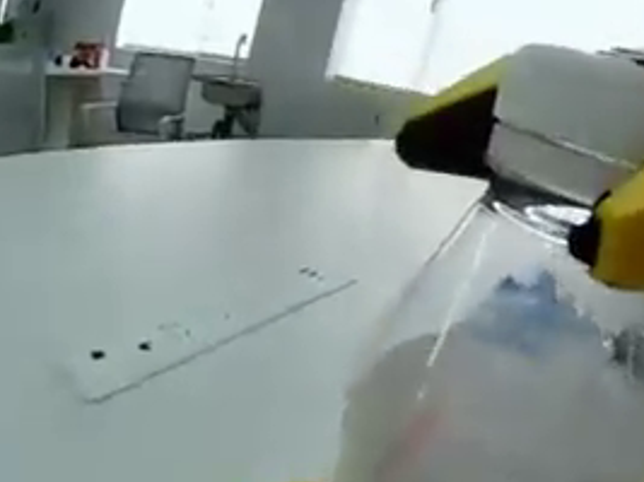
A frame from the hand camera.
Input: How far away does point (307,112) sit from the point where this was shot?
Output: 294.2 centimetres
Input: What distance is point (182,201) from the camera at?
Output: 63.1 centimetres
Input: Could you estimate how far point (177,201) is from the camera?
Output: 62.5 centimetres
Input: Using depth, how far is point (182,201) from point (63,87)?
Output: 299.3 centimetres
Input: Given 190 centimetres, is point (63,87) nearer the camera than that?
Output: No
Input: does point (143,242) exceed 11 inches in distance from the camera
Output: Yes
